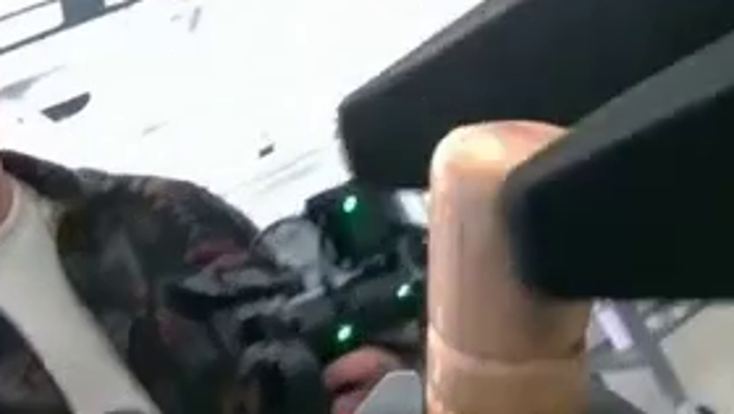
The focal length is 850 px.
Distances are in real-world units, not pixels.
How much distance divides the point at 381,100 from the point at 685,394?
13.488 ft

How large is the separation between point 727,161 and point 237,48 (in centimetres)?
380.5

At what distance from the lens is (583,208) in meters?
0.078

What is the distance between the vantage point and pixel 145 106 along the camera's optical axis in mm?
3643

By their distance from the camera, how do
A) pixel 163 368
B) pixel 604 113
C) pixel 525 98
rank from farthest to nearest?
pixel 163 368
pixel 525 98
pixel 604 113

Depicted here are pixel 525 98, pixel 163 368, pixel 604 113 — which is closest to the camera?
pixel 604 113

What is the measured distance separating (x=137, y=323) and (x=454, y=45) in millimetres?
602

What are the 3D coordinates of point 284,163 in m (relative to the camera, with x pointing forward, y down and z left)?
(3.943, -0.192, 0.370)

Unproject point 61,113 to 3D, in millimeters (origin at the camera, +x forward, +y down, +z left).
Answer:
(3523, -367, 1219)

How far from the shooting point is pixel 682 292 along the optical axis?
8.0 centimetres

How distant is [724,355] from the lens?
4.209 m

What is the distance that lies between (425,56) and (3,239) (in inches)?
25.22

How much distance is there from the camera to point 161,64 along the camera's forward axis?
3648 millimetres

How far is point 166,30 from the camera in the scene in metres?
3.630

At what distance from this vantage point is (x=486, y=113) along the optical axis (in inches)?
4.57

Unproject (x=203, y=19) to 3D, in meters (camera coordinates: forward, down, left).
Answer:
(3.687, -0.781, 0.681)

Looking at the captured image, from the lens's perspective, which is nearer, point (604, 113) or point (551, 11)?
point (604, 113)

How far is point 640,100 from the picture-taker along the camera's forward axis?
0.080 metres

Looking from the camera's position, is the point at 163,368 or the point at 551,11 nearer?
the point at 551,11

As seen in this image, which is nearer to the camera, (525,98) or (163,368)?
(525,98)

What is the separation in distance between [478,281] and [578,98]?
0.051 metres

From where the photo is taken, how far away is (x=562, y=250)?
0.078m
